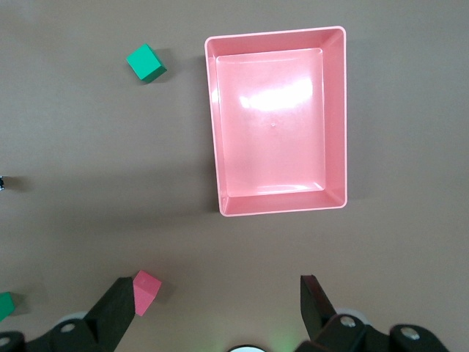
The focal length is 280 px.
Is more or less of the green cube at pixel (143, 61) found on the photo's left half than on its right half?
More.
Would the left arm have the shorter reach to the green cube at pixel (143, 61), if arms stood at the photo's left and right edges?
Yes.
